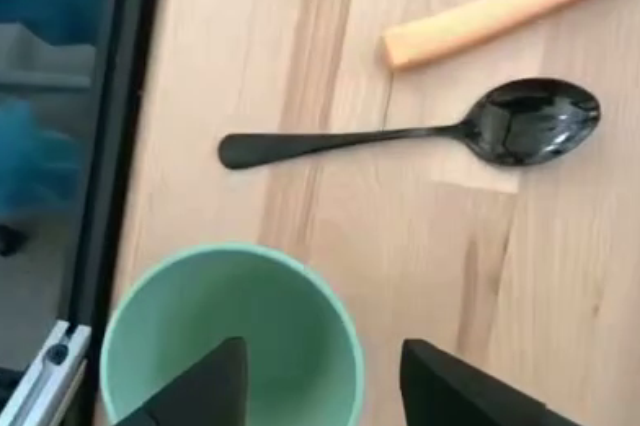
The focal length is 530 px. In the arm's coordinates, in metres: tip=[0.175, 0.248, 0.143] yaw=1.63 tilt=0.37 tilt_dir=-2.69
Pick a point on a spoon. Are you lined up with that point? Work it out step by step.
Spoon: pixel (533, 119)
Spot straight below the gripper: (335, 334)
Gap right in the picture ≈ 0.082 m
Gap up in the picture ≈ 0.084 m
Picture right, in the arm's axes = (cos(yaw), sin(yaw)) = (cos(1.63), sin(1.63)) = (-0.059, 0.998)
Picture up, in the arm's axes = (-sin(yaw), cos(yaw)) = (-0.998, -0.059)
Move = gap right × picture right + gap up × picture up = 0.082 × (-0.059, 0.998) + 0.084 × (-0.998, -0.059) = (-0.089, 0.077) m
Goal = tip + move = (0.175, 0.248) + (-0.089, 0.077) = (0.086, 0.325) m
Length of the move = √((-0.089)² + 0.077²) = 0.118 m
Lined up (within 0.02 m)? 0.118 ≥ 0.02, so no
